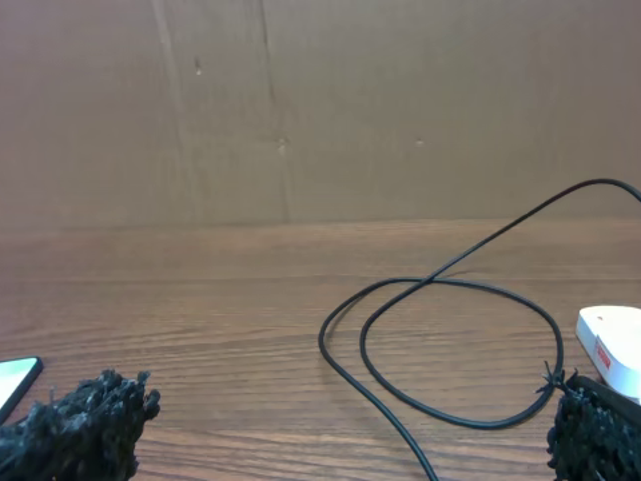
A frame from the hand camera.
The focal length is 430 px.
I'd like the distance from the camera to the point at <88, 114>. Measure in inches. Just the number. 25
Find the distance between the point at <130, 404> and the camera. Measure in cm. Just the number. 9
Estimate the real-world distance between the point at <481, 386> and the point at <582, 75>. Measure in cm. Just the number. 42
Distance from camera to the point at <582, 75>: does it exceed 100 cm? no
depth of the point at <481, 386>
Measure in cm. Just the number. 33
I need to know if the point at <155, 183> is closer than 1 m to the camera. yes
